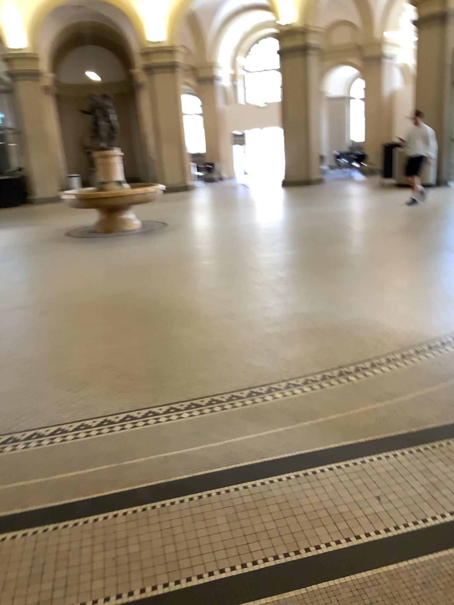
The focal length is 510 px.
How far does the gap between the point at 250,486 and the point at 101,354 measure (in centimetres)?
195

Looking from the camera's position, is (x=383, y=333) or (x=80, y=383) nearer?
(x=80, y=383)

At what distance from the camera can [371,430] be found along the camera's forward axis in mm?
2566

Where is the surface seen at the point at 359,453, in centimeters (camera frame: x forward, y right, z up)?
(239, 62, -72)

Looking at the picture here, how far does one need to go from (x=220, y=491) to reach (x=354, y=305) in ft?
8.65

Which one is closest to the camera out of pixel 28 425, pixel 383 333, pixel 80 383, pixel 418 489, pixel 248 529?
pixel 248 529

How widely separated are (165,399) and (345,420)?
1.07 metres

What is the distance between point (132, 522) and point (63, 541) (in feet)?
0.88

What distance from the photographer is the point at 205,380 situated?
10.7 ft

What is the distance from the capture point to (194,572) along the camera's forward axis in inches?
70.2

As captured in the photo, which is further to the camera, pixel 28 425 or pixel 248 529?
pixel 28 425

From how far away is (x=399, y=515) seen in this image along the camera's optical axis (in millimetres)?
1974

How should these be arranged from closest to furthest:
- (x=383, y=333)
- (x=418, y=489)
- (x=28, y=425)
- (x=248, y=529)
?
(x=248, y=529) < (x=418, y=489) < (x=28, y=425) < (x=383, y=333)

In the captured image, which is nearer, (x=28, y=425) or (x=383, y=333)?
(x=28, y=425)

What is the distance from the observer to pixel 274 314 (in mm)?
4387

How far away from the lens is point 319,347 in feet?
11.9

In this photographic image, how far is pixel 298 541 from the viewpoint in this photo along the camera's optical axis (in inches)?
74.2

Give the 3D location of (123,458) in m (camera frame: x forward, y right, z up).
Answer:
(2.49, -0.52, -0.78)

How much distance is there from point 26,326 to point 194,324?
1.53 meters

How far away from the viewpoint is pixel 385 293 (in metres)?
4.65

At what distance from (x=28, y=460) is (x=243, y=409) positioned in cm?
115

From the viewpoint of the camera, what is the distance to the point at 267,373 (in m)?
3.30

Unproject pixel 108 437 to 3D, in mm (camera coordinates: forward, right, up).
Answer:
(2695, -634, -726)
